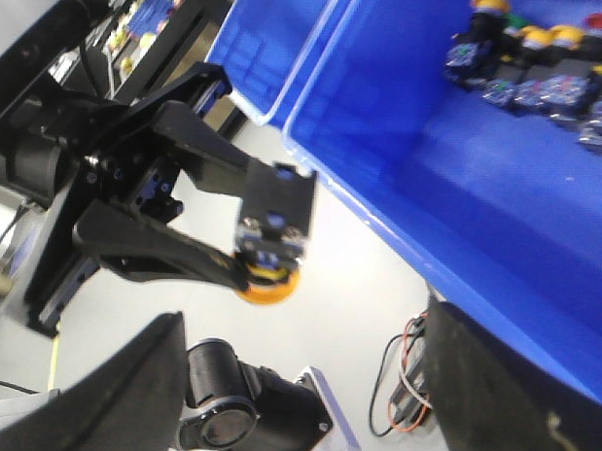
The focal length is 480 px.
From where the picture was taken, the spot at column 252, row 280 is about 8 inches away.
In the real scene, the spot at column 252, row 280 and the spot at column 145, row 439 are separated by 5 inches, point to point.
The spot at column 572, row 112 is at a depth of 15 inches.
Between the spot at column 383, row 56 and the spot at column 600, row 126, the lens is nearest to the spot at column 600, row 126.
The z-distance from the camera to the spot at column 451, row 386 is 4 inches.
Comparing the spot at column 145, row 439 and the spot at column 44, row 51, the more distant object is the spot at column 44, row 51.
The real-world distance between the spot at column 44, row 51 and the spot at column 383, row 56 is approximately 15 inches.
